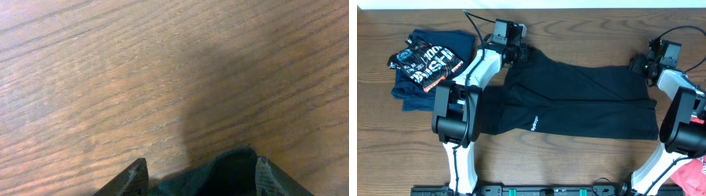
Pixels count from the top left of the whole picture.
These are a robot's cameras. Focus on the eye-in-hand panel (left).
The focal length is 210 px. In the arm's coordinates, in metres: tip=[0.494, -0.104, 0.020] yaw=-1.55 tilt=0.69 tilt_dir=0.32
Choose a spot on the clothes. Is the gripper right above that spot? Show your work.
Clothes: at (221, 182)
Where the gripper would land: (211, 168)
Offset right in the picture ~ 0.006 m
Offset up in the picture ~ -0.008 m
Picture right, in the arm's axes = (cos(yaw), sin(yaw)) = (cos(-1.55), sin(-1.55)) = (0.021, -1.000)
Picture up, in the arm's axes = (-sin(yaw), cos(yaw)) = (1.000, 0.021)
Move = offset right * picture right + offset up * picture up = 0.006 * (0.021, -1.000) + (-0.008) * (1.000, 0.021) = (-0.008, -0.006) m
Goal = tip + move = (0.494, -0.104) + (-0.008, -0.006) = (0.486, -0.110) m
Distance to move = sqrt((-0.008)**2 + (-0.006)**2) = 0.010 m
Lined up (within 0.02 m)? 0.010 < 0.02, so yes
